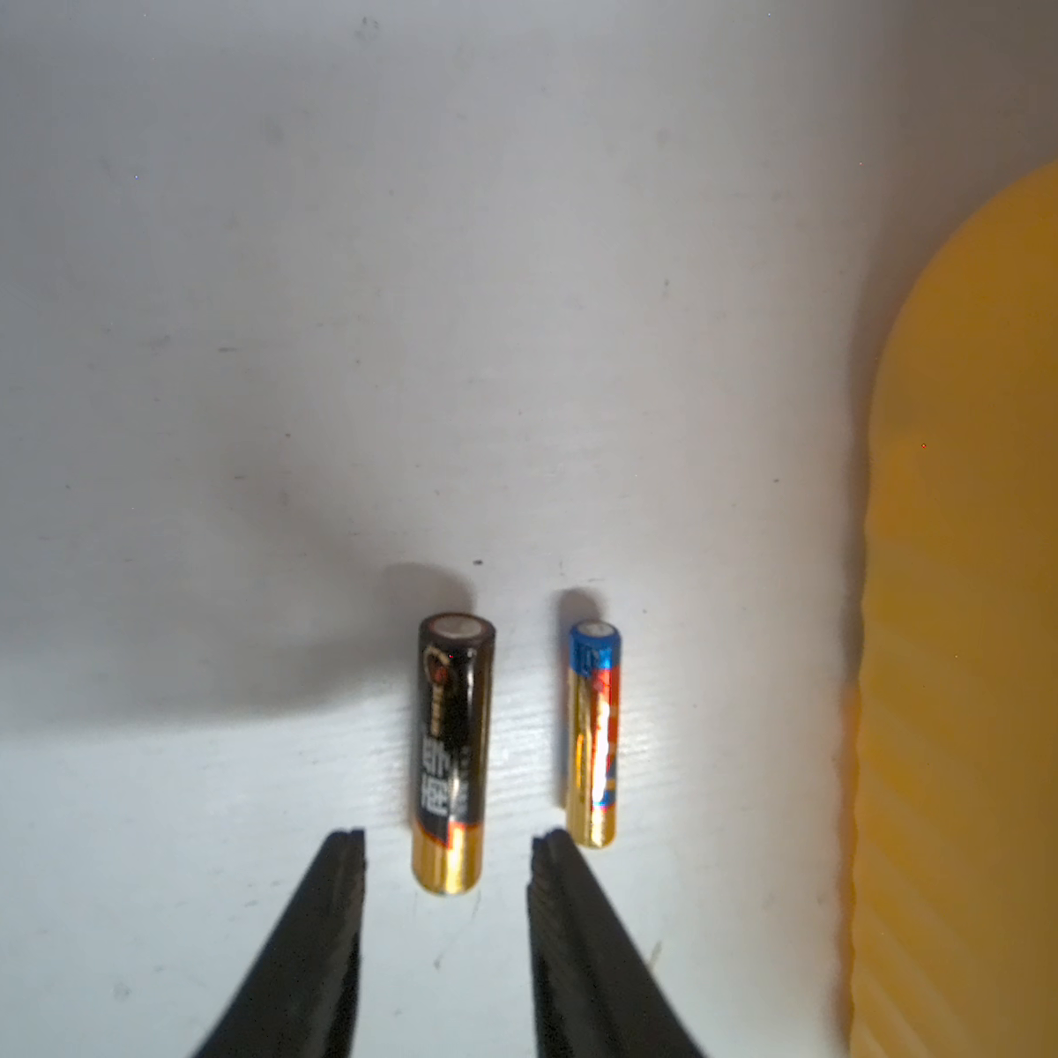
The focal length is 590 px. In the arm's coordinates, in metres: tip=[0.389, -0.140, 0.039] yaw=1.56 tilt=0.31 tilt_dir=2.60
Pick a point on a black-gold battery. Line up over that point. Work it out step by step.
Black-gold battery: at (457, 637)
Where the gripper would land: (442, 800)
Gap right in the image: about 0.003 m
Gap up in the image: about 0.029 m
Image right, in the arm's axes = (cos(yaw), sin(yaw)) = (cos(1.56), sin(1.56)) = (0.011, 1.000)
Image up, in the arm's axes = (-sin(yaw), cos(yaw)) = (-1.000, 0.011)
Move = gap right * image right + gap up * image up = 0.003 * (0.011, 1.000) + 0.029 * (-1.000, 0.011) = (-0.029, 0.003) m
New position = tip + move = (0.389, -0.140) + (-0.029, 0.003) = (0.360, -0.137) m
Length of the move = sqrt((-0.029)^2 + 0.003^2) = 0.029 m
Lined up before moving (within 0.02 m)? 0.029 >= 0.02, so no
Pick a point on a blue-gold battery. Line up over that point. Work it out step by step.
Blue-gold battery: at (592, 670)
Where the gripper would land: (442, 800)
Gap right in the image: about 0.029 m
Gap up in the image: about 0.020 m
Image right, in the arm's axes = (cos(yaw), sin(yaw)) = (cos(1.56), sin(1.56)) = (0.011, 1.000)
Image up, in the arm's axes = (-sin(yaw), cos(yaw)) = (-1.000, 0.011)
Move = gap right * image right + gap up * image up = 0.029 * (0.011, 1.000) + 0.020 * (-1.000, 0.011) = (-0.020, 0.029) m
New position = tip + move = (0.389, -0.140) + (-0.020, 0.029) = (0.369, -0.111) m
Length of the move = sqrt((-0.020)^2 + 0.029^2) = 0.035 m
Lined up before moving (within 0.02 m)? 0.035 >= 0.02, so no
